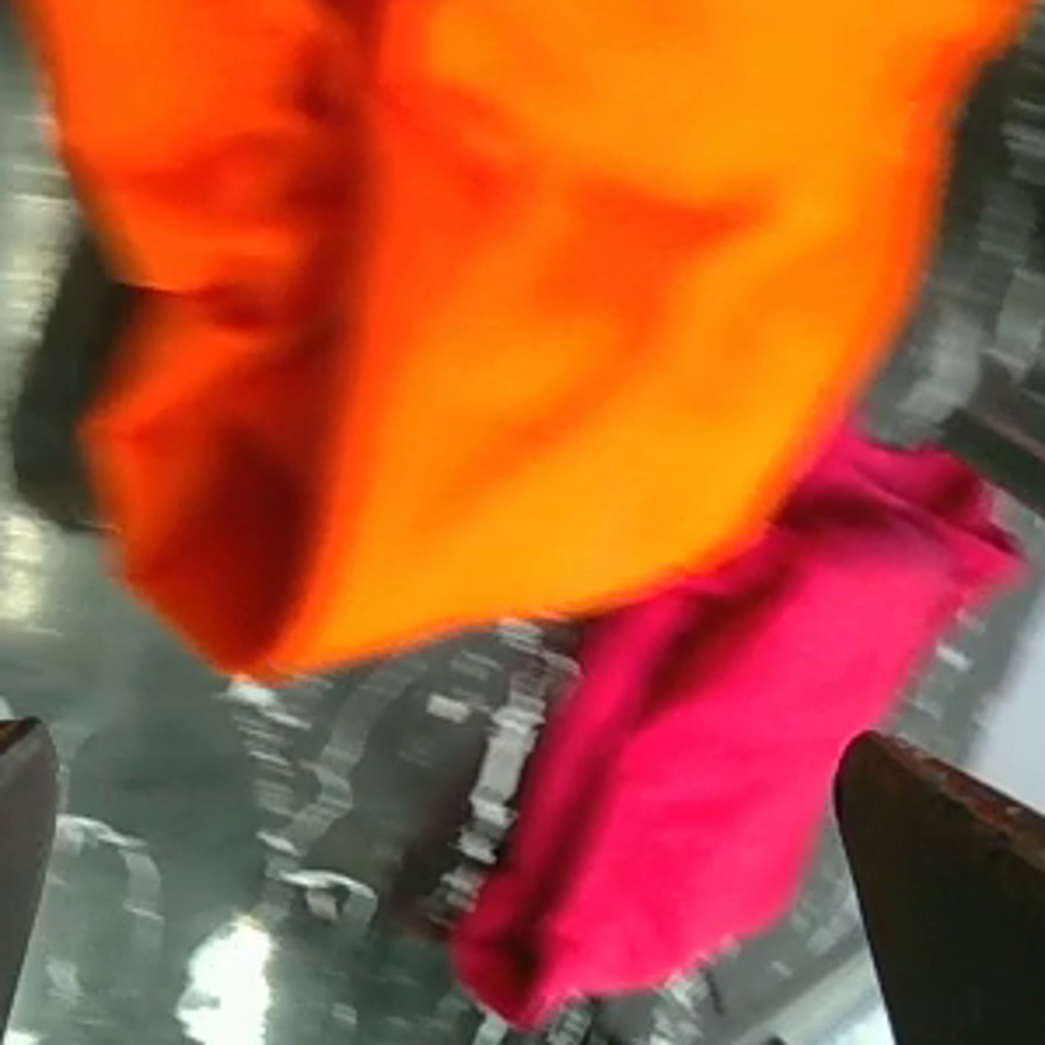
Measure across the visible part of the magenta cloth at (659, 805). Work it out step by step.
Physical span ≈ 25.1 cm
Opposite edges: (512, 1019), (904, 452)
Apparent span = √((904 - 512)² + (1019 - 452)²) = 689 px
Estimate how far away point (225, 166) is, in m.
0.23
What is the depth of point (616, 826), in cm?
42.9
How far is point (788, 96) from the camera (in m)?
0.28
